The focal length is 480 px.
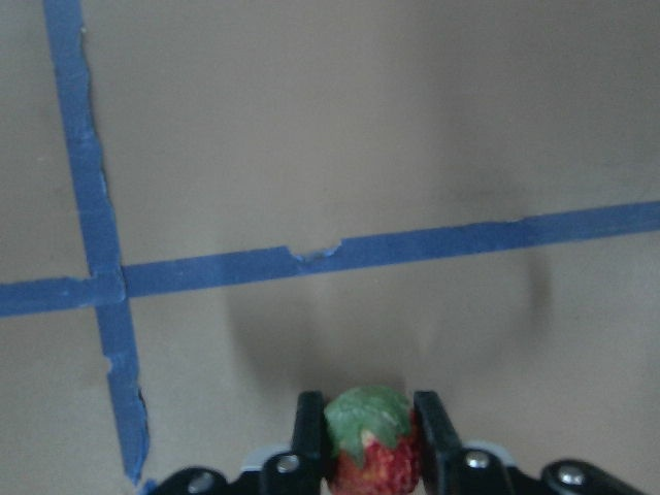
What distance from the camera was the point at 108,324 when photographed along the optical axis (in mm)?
144

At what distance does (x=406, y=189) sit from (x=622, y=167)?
72 mm

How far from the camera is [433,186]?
0.15 meters

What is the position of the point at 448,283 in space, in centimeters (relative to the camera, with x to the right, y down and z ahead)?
(3.7, 1.1, 15.4)

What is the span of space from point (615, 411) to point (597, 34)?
126mm

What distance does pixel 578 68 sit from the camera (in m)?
0.15

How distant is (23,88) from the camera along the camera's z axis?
13.4 centimetres

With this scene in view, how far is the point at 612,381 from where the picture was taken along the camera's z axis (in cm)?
16.5

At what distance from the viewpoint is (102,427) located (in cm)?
14.8

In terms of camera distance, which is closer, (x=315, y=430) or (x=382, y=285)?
(x=315, y=430)

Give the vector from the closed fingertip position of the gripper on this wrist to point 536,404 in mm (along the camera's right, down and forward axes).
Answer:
(58, -5, 3)

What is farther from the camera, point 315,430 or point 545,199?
point 545,199

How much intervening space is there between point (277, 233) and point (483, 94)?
76 mm

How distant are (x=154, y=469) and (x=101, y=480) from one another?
1.6cm

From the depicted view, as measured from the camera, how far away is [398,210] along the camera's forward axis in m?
0.15

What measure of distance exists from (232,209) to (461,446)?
0.298ft

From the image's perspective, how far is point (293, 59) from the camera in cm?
14.1

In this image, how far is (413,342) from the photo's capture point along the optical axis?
15.6 cm

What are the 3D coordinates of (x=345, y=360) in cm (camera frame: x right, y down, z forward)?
(0.5, 3.6, 15.4)

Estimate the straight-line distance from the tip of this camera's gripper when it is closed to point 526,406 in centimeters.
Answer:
5.4

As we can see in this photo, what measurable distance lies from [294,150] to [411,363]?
7.8 cm

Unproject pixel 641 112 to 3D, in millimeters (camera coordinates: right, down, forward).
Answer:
(100, -44, 154)

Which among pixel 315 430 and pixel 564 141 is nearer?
pixel 315 430

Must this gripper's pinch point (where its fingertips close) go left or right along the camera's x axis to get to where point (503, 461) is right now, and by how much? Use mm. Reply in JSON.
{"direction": "right", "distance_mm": 29}
